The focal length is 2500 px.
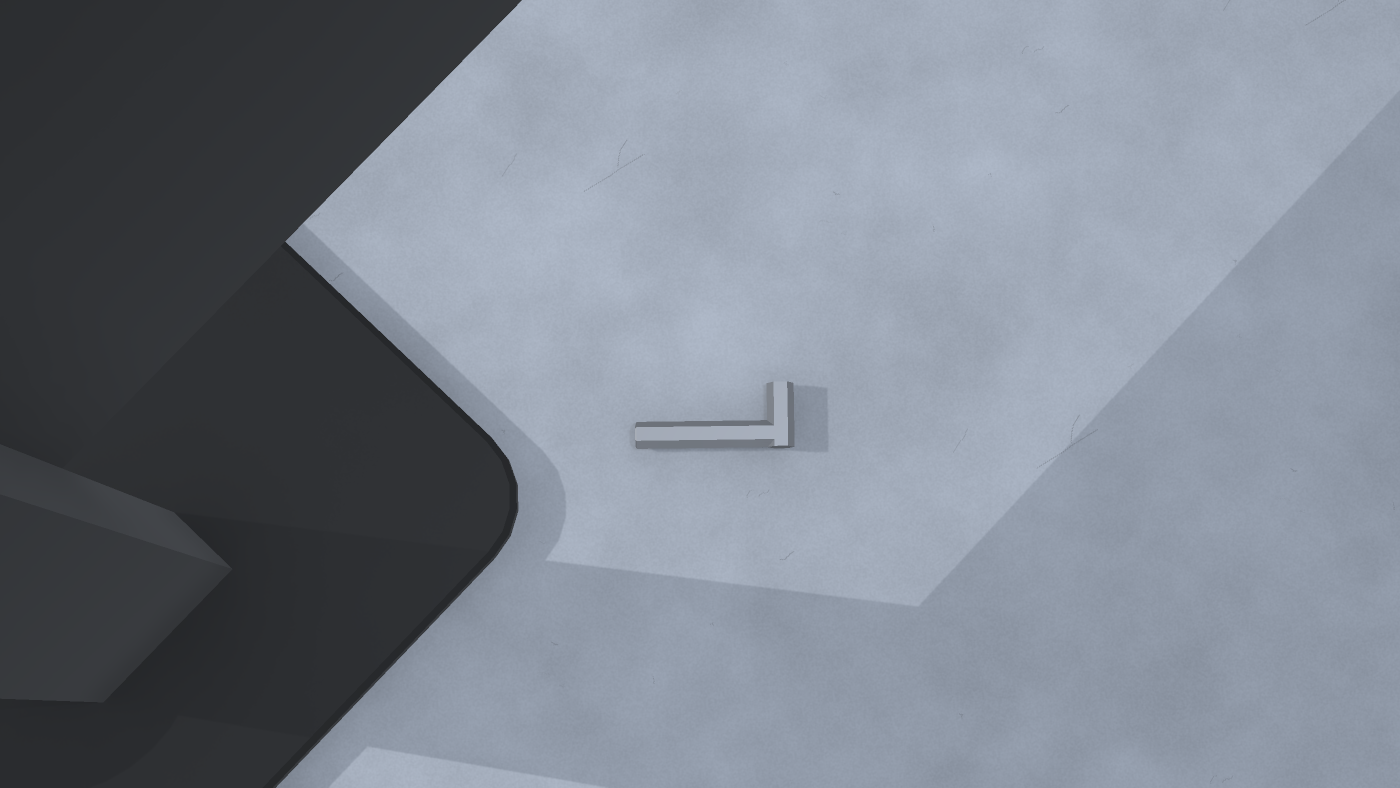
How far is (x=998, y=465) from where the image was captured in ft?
2.512

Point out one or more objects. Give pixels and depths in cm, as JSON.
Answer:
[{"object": "hex key", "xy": [727, 431], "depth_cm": 76.0}]

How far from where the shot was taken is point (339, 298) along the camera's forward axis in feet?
2.508

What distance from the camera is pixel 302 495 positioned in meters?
0.756

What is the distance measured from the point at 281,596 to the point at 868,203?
217mm

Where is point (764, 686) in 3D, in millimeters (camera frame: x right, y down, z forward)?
(20, 89, 757)

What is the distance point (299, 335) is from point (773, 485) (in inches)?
5.99

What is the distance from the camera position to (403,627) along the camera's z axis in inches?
29.54

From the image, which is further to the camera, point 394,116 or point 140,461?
point 140,461

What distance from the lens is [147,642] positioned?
2.409 feet

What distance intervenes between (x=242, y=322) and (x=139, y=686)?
11.4 cm

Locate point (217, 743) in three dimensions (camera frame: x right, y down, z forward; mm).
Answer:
(-144, 105, 746)

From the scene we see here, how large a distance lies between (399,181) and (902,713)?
0.742ft

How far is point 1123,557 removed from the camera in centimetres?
76.2

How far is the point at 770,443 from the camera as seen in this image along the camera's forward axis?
0.762m

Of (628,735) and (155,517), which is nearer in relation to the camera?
(155,517)

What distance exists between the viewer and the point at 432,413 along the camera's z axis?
759 millimetres

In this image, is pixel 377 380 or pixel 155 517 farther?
pixel 377 380
